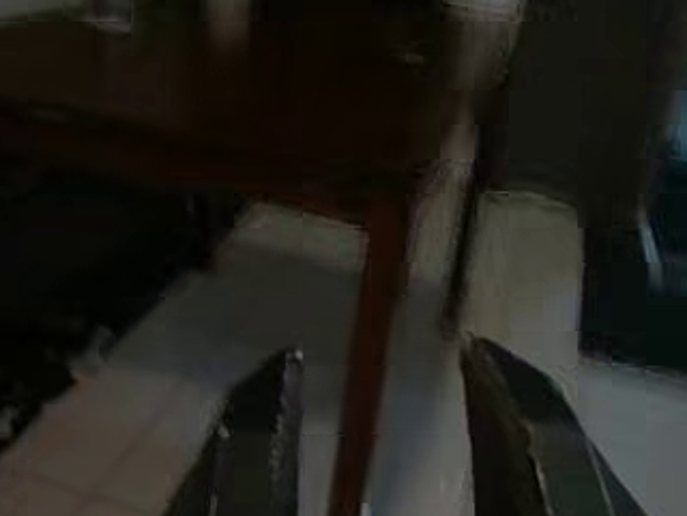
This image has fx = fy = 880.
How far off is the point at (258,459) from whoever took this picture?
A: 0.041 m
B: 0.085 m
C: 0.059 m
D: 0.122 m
B
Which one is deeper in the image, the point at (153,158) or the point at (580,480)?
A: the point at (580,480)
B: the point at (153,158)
B
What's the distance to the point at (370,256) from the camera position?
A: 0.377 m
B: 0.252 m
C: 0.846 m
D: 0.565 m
C
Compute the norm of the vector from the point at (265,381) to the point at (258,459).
0.016 m.
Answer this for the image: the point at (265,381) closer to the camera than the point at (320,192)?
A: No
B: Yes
B
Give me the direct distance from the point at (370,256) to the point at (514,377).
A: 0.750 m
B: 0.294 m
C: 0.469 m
A
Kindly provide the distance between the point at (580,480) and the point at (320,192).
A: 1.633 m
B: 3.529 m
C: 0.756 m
C
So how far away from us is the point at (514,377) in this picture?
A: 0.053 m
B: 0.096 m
B
